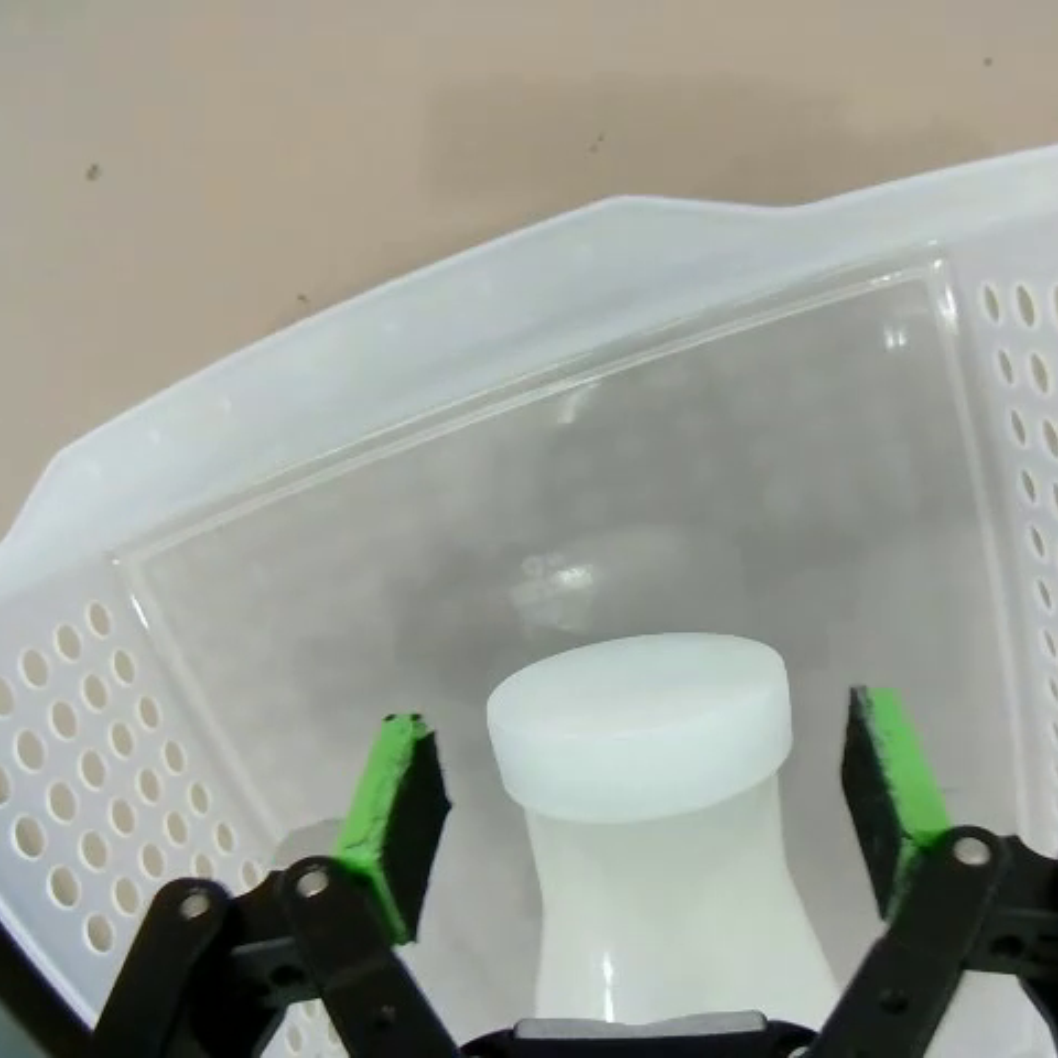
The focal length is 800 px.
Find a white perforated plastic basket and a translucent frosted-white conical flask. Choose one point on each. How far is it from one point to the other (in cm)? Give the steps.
White perforated plastic basket: at (924, 435), depth ≈ 15.4 cm
Translucent frosted-white conical flask: at (640, 748), depth ≈ 11.5 cm
Difference across the image ≈ 7.8 cm
Depth difference = 15.4 - 11.5 = 3.9 cm
Straight-line distance = √(difference across the image² + depth difference²) = √(7.8² + 3.9²) = 8.7 cm
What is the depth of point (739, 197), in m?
0.14
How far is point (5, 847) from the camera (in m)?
0.10
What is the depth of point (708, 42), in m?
0.13
